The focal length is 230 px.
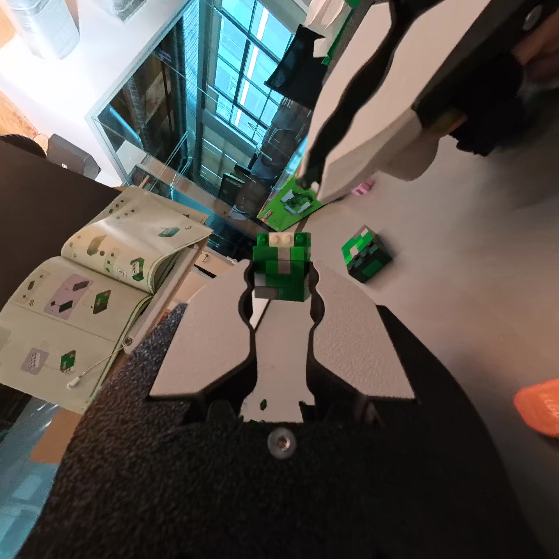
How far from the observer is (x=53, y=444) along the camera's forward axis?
4.492 feet

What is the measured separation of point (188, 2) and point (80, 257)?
12.643 feet

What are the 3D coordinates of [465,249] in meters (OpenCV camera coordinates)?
(0.110, -0.018, 0.138)

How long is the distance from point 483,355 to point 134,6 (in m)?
3.91

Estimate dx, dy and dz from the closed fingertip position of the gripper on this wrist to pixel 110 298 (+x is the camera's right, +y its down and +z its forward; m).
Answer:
(-0.266, 0.039, 0.223)

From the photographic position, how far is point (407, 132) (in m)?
0.10

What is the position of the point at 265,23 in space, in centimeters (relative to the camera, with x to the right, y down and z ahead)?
(-21.1, -397.9, 364.8)

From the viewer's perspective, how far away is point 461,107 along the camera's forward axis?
4.02 inches

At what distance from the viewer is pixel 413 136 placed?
0.10 m

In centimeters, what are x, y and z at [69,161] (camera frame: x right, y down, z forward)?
(-263.1, -148.0, 293.4)

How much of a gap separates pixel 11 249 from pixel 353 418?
572mm

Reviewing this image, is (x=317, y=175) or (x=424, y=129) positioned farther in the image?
(x=317, y=175)

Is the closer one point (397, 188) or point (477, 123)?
point (477, 123)

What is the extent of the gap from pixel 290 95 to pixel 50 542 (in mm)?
1469

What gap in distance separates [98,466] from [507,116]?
194 mm

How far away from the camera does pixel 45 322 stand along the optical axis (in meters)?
0.35

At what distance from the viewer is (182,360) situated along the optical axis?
0.07 meters

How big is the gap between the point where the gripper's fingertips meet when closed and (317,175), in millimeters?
59

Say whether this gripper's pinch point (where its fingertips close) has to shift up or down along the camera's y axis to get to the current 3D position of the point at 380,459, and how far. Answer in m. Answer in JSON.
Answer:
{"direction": "down", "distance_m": 0.045}

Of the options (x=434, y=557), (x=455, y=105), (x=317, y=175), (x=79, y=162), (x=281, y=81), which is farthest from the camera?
(x=79, y=162)

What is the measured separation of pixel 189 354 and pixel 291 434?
0.04m

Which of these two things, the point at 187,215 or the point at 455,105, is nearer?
the point at 455,105

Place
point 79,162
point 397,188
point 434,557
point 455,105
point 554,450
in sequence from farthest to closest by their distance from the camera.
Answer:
point 79,162 > point 397,188 > point 455,105 > point 554,450 > point 434,557

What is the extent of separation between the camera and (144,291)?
1.288ft

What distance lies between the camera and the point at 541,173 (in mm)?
122

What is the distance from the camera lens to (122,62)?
2.30m

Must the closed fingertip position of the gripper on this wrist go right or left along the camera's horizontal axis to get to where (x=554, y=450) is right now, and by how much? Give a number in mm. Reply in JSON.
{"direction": "right", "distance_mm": 88}
